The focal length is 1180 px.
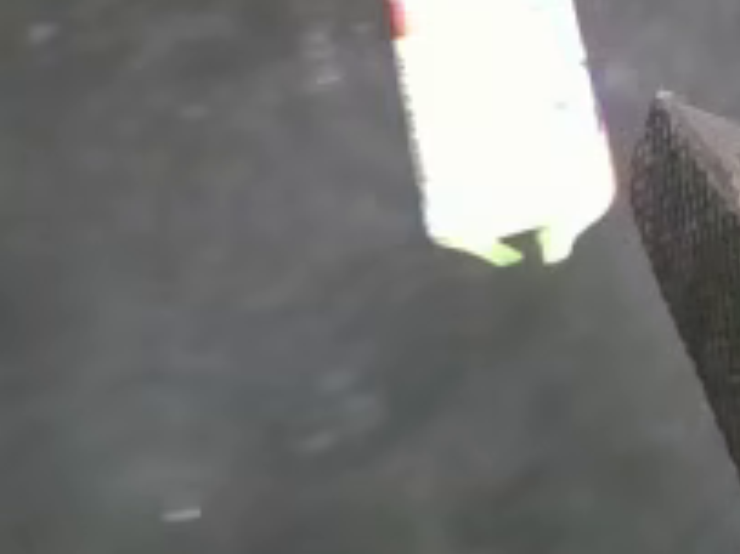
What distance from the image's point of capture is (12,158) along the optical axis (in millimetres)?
197

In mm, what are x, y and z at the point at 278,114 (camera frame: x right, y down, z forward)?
(-18, -30, 220)

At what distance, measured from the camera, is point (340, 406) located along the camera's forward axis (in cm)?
22.8

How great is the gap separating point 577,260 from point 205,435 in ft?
0.280

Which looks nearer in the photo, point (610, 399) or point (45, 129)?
point (45, 129)

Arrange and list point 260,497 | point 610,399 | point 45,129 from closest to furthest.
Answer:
point 45,129
point 260,497
point 610,399

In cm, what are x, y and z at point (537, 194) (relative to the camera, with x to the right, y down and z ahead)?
(3.1, -1.6, 24.2)

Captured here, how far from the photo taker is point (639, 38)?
25.7cm

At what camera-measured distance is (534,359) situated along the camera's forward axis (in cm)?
24.8

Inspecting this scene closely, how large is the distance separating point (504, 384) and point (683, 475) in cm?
4.7

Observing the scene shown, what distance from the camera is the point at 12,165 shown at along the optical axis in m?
0.197

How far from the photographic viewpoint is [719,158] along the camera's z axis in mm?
116

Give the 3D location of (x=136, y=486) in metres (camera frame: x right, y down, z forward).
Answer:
(-0.042, 0.038, 0.210)

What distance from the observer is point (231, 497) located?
219 mm

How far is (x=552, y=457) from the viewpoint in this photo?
0.250 metres

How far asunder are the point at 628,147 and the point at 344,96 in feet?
0.212

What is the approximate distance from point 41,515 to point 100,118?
0.232ft

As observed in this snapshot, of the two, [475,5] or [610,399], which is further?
[610,399]

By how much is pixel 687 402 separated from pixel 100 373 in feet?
0.415

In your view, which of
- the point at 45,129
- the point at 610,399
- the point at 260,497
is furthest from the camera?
the point at 610,399

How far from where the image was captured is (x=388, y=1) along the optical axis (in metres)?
0.230
